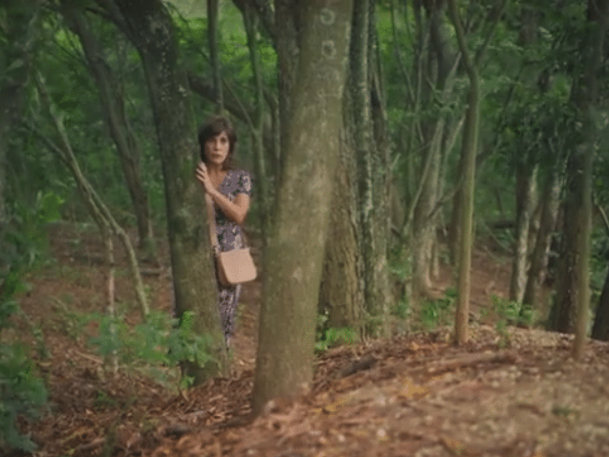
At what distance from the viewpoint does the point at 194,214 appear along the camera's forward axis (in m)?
5.27

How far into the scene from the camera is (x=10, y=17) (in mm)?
4271

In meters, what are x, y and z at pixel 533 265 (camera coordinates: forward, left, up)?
(10.68, -2.94, -0.48)

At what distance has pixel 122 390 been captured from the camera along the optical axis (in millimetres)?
6502

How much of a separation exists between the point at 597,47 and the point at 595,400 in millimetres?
1689

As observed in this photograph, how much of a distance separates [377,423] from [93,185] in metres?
13.6

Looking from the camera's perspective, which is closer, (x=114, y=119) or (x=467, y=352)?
(x=467, y=352)

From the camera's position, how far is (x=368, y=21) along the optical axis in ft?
21.5

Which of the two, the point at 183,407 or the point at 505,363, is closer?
the point at 505,363

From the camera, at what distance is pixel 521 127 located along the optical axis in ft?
19.7

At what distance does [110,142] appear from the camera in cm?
1665

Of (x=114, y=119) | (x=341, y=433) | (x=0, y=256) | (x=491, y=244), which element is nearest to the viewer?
(x=341, y=433)

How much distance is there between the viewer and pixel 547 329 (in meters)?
8.22

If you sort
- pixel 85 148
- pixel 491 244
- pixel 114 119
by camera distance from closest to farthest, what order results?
1. pixel 114 119
2. pixel 85 148
3. pixel 491 244

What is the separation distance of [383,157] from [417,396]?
398cm

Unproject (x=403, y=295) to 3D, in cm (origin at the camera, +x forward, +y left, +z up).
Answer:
(912, -109, -73)

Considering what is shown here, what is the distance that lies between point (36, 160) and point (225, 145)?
1.51m

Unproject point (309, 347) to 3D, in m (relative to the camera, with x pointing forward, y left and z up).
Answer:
(4.21, -0.03, -0.61)

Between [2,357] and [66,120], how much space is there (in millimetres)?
3062

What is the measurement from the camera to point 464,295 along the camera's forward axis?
4741 millimetres

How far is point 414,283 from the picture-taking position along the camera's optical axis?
38.3 feet

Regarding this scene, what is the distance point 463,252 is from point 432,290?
321 inches

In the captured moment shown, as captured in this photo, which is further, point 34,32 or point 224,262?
point 224,262
